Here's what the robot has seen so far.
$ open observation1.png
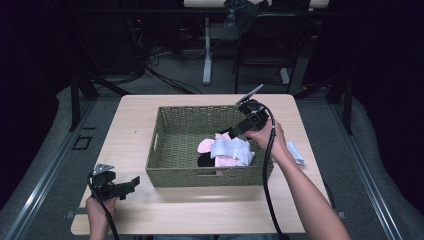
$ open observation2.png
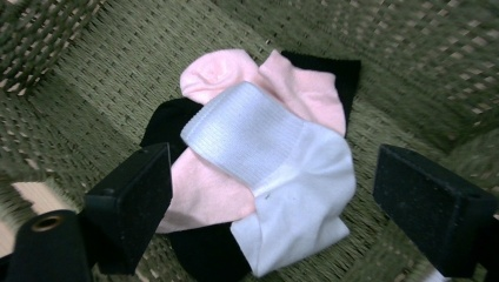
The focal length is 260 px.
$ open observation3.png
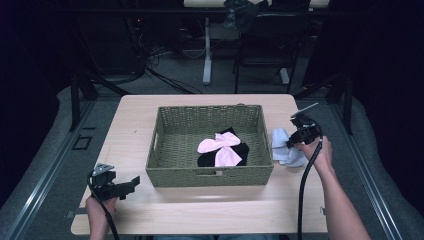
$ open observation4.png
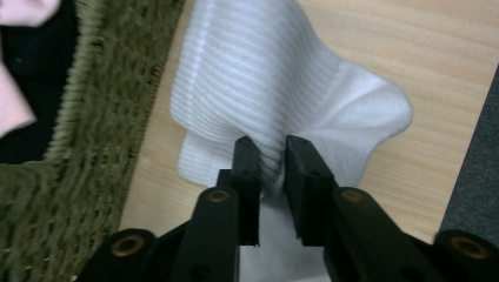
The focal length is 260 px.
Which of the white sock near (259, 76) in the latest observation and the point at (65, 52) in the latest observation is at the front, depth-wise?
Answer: Closer: the white sock near (259, 76) in the latest observation
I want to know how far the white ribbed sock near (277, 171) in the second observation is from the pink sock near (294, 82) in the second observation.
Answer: Close to 7.9cm.
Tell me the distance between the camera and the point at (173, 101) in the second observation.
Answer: Roughly 24.7cm from the viewpoint.
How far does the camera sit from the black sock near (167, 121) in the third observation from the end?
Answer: It's roughly 24.6cm from the lens.
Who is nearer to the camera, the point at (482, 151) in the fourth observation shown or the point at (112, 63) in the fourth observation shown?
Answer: It looks like the point at (112, 63) in the fourth observation shown is nearer.
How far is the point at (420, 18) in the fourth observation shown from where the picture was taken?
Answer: Around 15.2cm.
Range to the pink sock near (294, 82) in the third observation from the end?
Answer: Maybe 22.4cm.
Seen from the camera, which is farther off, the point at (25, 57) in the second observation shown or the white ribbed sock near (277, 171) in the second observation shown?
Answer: That would be the point at (25, 57) in the second observation shown.
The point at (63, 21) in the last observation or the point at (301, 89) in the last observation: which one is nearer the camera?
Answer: That's the point at (301, 89) in the last observation.
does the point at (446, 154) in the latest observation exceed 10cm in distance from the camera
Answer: Yes
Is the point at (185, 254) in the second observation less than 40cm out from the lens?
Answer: Yes
